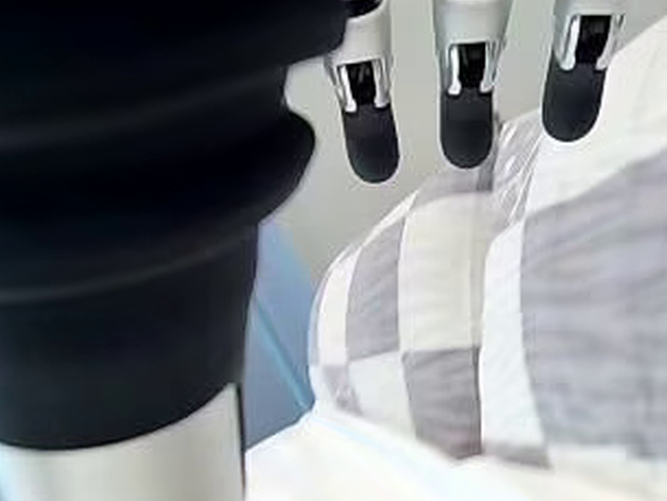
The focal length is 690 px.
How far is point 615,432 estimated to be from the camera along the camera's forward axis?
364 millimetres

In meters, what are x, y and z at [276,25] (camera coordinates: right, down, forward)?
(-0.006, -0.023, 0.073)

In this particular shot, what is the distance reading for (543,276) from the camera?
0.45 meters

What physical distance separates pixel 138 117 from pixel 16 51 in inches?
0.44

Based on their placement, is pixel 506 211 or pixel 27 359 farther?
pixel 506 211

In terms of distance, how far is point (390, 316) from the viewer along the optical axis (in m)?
0.70

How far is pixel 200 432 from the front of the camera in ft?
0.32

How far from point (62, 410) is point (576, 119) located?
0.635 feet

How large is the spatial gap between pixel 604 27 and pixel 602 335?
0.23m

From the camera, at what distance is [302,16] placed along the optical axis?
0.244ft

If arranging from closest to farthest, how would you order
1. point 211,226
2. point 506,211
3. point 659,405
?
point 211,226
point 659,405
point 506,211

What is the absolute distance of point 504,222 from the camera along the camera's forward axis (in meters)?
0.52

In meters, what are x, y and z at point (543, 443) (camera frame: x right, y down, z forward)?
(0.137, 0.126, 0.433)

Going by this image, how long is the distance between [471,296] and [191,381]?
49.2 centimetres

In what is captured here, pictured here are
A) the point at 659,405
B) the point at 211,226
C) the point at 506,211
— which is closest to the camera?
the point at 211,226

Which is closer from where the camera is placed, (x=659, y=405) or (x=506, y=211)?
(x=659, y=405)

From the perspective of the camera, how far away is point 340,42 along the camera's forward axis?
0.08 metres

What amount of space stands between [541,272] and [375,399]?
30.6 cm

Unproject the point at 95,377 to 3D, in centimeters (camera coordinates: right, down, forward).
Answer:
(-2.9, 1.6, 8.7)

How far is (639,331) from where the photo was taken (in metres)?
0.35

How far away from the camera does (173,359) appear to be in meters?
0.09

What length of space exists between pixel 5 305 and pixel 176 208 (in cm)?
2.2

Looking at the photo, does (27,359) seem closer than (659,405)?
Yes
